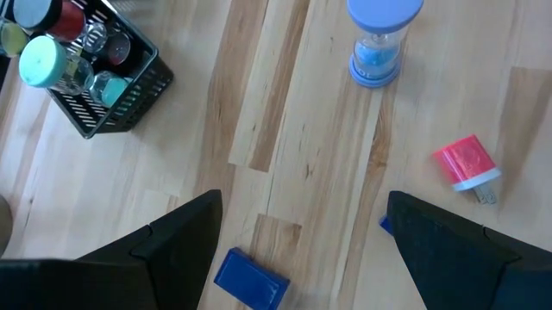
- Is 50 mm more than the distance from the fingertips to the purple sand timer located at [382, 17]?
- No.
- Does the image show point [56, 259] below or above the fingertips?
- Below.
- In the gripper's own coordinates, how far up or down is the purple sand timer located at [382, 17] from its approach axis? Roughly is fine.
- Up: 8 cm.
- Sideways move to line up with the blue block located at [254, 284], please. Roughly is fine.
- Left: 3 cm.
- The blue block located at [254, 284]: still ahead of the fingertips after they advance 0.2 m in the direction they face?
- No.
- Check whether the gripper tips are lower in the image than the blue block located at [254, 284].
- No.
